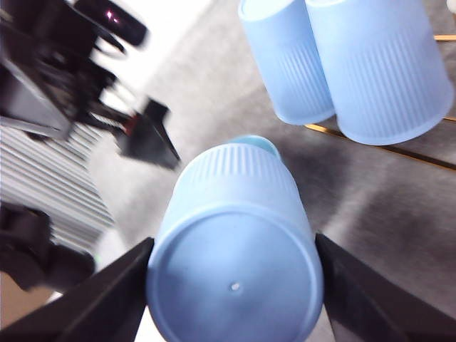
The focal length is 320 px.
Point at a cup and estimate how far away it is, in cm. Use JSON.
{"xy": [235, 274], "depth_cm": 9.9}
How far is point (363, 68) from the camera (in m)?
0.20
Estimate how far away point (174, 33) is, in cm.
80.7
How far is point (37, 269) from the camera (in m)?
0.41
